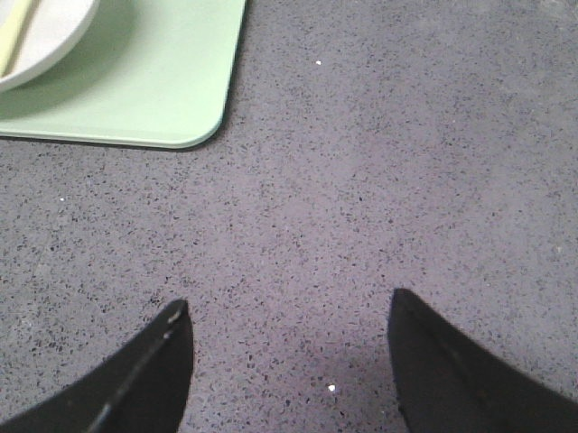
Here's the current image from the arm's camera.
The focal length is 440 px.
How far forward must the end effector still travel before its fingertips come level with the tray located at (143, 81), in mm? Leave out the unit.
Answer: 294
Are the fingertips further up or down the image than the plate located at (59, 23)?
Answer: down
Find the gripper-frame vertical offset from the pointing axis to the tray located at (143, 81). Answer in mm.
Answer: 37 up
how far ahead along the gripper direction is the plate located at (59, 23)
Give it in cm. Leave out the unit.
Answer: 34
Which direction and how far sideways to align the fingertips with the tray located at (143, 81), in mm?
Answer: 127 to the left
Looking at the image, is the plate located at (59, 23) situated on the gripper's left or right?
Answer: left
